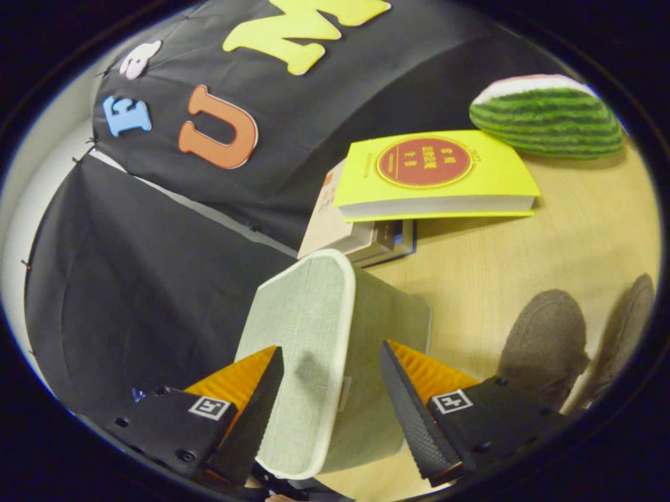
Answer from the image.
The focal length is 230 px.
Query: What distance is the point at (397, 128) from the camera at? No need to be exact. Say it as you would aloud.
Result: Four hundred thirty-eight millimetres.
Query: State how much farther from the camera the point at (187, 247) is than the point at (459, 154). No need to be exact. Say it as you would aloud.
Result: Five hundred forty-two millimetres.
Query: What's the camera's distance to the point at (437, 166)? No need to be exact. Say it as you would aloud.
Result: Two hundred fifty-six millimetres.
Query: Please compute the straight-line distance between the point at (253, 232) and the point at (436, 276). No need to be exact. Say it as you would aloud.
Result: Eight hundred eighty-one millimetres.
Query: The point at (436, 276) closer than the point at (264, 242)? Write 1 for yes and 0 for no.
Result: 1
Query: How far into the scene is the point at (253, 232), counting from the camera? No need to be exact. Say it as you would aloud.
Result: Nine hundred ninety-seven millimetres.
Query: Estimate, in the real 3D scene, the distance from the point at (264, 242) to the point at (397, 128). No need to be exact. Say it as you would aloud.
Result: Seven hundred eighty-eight millimetres.
